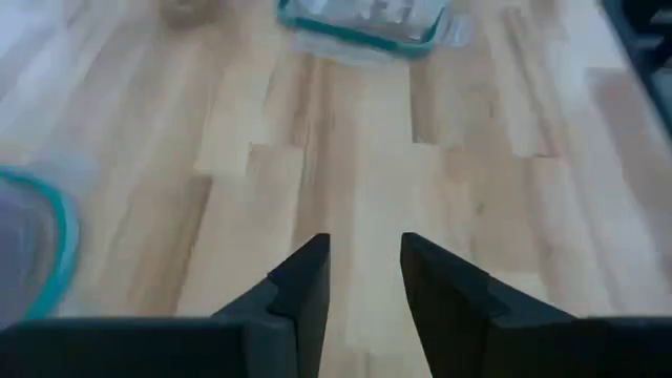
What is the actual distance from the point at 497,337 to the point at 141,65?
38.5cm

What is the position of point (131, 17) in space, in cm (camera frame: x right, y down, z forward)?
(-22.8, -19.2, 37.0)

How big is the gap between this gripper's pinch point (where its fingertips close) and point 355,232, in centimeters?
14.2

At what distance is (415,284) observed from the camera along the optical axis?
0.093 meters

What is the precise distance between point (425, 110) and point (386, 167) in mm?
76

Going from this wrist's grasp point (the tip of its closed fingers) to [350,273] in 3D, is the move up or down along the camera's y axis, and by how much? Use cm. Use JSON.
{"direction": "down", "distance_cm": 3.8}

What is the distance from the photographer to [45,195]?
9.87 inches

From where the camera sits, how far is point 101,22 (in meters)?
0.364

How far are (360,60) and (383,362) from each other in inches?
10.76

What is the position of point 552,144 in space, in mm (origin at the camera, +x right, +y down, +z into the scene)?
(187, -41, 294)

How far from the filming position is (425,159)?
285mm

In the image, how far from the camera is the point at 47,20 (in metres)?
0.363

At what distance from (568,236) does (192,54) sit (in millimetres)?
374

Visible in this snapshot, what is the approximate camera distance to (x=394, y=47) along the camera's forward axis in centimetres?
34.9

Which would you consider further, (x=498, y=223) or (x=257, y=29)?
(x=257, y=29)

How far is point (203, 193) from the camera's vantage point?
10.41 inches

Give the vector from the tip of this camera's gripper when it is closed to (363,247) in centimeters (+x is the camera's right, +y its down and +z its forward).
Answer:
(0.8, 2.1, 13.6)

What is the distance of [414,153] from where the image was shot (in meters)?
0.288

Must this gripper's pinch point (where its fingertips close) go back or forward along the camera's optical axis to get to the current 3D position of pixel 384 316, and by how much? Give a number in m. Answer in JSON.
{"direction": "forward", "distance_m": 0.113}

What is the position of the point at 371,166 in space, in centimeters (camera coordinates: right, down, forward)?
(2.7, -2.1, 28.0)

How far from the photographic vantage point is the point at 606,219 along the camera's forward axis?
0.257 m

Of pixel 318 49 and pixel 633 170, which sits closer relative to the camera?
pixel 633 170

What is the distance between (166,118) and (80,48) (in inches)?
5.57

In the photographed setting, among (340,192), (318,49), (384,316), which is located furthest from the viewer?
(318,49)

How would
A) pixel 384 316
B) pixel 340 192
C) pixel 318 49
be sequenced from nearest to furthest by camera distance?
1. pixel 384 316
2. pixel 340 192
3. pixel 318 49

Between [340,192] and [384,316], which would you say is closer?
[384,316]

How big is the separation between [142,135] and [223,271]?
14.8cm
